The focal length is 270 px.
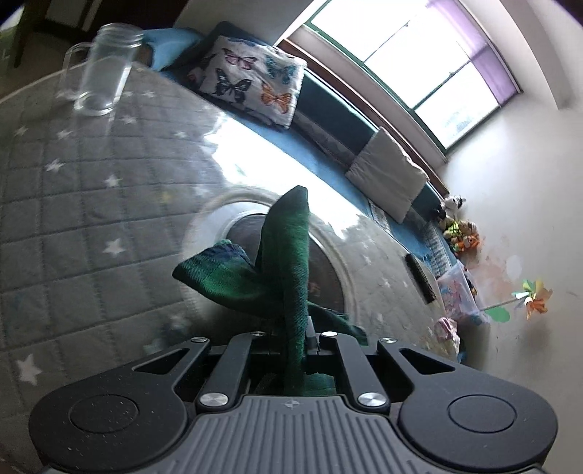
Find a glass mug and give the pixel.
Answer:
(102, 69)

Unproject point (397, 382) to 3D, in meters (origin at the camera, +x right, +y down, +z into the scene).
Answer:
(0.033, 0.040, 0.074)

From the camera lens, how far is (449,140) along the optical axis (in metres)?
2.450

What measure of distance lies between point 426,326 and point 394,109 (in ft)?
7.766

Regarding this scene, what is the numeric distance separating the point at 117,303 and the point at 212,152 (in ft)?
1.059

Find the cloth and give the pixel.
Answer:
[288, 262]

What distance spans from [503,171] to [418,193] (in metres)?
0.958

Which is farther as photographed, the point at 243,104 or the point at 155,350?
the point at 243,104

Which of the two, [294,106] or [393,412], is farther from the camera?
[294,106]

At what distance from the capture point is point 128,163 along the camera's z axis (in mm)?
308

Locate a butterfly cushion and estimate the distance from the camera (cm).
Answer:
[251,80], 129.6 cm

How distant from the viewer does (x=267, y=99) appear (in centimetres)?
137.6

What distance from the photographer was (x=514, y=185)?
5.393 feet

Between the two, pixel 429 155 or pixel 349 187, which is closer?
pixel 349 187

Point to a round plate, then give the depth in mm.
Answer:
(328, 255), 498 mm

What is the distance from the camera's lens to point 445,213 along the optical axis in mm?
2049

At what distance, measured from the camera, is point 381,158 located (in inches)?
70.56

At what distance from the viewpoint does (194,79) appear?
1.212m

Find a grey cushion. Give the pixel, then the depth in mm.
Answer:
(390, 171), 1825 mm

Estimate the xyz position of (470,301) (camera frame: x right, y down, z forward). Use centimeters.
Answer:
(110.9, 28.6, 141.3)

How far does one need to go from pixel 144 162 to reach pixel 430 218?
7.537 ft

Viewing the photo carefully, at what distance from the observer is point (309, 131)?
69.48 inches

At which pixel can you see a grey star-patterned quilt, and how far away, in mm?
(73,189), 233 mm
